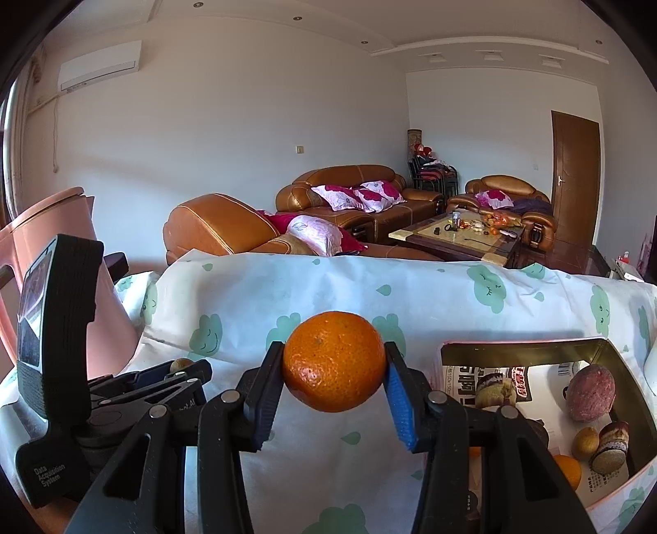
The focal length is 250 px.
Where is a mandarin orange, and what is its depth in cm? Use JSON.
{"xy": [334, 360], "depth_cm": 9.1}
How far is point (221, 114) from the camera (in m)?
1.779
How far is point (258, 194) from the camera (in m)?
2.346
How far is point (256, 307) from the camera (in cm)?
25.4
